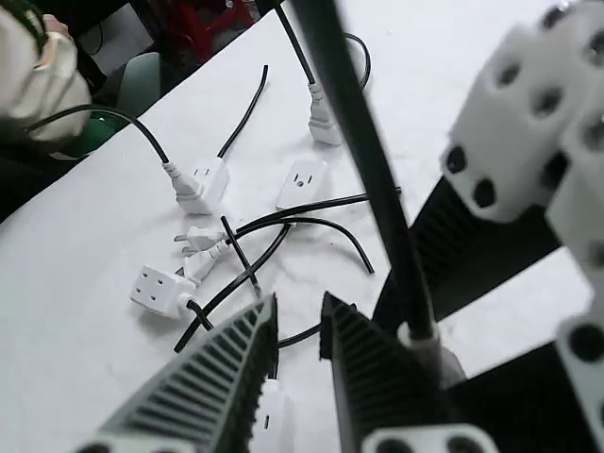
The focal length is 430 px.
Quick one: depth of the corded socket near (203, 184) in millimetres? Number only. -> 321
Report the point-to-point distance between the loose plug near (193, 243) and the multi-hole socket block near (155, 292). Report lengths in millimetres. Number only. -> 44
Quick one: the loose plug near (193, 243) nearer the lens than the spot at pixel (505, 82)? -> nope
Which is at less depth: the multi-hole socket block near (155, 292) or the spot at pixel (392, 24)? -> multi-hole socket block near (155, 292)
